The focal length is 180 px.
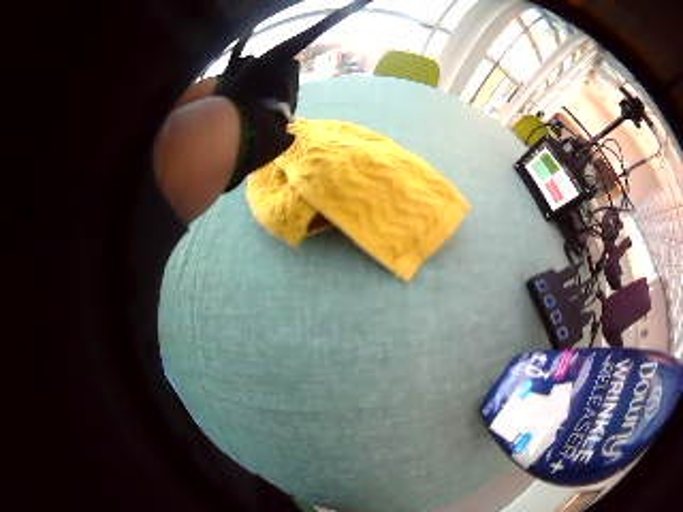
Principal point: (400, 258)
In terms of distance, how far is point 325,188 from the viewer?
0.093 metres

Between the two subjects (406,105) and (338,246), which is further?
(406,105)

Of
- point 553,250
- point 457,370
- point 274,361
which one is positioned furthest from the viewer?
point 553,250

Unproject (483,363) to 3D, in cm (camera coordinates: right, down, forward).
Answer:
(7.2, 9.2, 12.3)

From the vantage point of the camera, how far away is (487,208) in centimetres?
19.2

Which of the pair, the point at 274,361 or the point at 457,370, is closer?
the point at 274,361

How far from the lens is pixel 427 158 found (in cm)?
19.7

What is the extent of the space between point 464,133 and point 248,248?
14.73 inches

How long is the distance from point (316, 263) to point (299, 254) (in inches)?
0.62

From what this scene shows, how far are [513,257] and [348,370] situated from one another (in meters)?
0.197

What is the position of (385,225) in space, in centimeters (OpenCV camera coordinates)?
(-1.0, -2.2, 11.3)

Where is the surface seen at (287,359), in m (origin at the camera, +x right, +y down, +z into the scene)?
(-0.077, 0.069, 0.089)

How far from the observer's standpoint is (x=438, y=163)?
0.653ft

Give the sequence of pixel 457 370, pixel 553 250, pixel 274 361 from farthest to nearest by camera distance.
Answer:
pixel 553 250, pixel 457 370, pixel 274 361

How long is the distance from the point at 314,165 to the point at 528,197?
1.063 ft

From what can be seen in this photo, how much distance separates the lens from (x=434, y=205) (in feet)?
0.410

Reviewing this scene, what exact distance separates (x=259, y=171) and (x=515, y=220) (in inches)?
11.86

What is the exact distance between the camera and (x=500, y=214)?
0.196 m

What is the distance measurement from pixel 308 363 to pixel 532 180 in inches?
15.93

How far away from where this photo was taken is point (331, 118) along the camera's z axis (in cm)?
19.2

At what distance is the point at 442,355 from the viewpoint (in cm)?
11.8

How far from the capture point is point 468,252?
15.8cm
